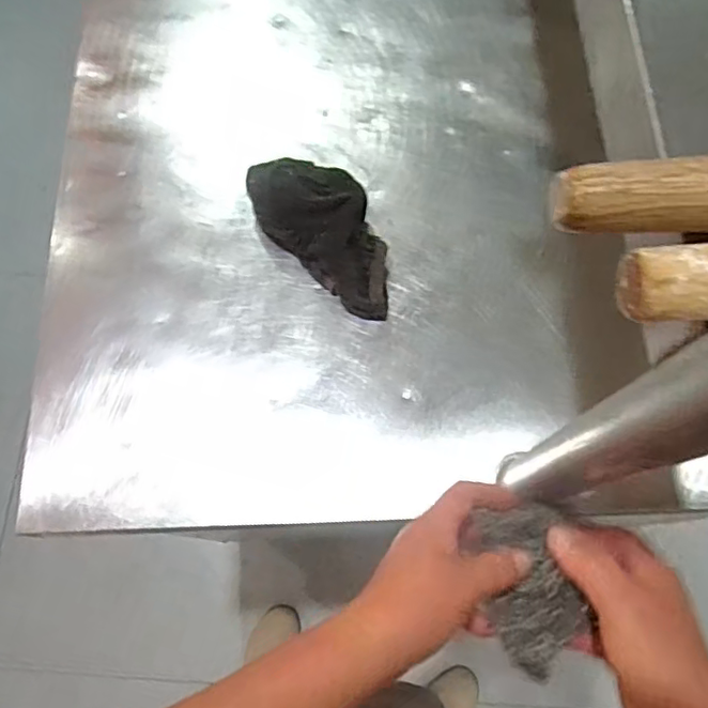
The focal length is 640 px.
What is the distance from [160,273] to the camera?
1.812ft

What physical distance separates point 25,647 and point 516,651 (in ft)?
3.576

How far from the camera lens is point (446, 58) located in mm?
600

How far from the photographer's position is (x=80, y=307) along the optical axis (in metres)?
0.540

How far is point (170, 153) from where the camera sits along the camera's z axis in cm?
57.3

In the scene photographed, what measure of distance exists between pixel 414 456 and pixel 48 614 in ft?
3.215

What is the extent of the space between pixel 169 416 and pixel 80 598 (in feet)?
2.747

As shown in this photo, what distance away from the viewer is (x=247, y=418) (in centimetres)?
51.4

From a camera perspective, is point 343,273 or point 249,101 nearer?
point 343,273

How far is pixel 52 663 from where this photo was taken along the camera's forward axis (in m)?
1.154

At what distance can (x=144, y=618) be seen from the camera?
3.832 ft

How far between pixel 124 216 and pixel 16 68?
3.785ft

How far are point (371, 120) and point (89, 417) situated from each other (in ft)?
1.182

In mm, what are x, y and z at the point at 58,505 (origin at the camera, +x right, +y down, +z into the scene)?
(-230, 118, 496)

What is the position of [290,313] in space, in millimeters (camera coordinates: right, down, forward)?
(-54, -34, 537)

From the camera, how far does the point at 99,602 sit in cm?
116.9

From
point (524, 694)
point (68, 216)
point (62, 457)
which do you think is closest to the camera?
point (62, 457)

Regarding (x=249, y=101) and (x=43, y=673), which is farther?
(x=43, y=673)

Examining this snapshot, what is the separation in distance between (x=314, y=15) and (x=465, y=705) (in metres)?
1.131

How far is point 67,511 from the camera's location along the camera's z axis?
0.495m

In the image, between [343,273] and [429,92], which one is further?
[429,92]

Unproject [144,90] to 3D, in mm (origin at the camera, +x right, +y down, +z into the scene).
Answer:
(-192, -242, 584)

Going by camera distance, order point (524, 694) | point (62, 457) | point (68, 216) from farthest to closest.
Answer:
point (524, 694) → point (68, 216) → point (62, 457)
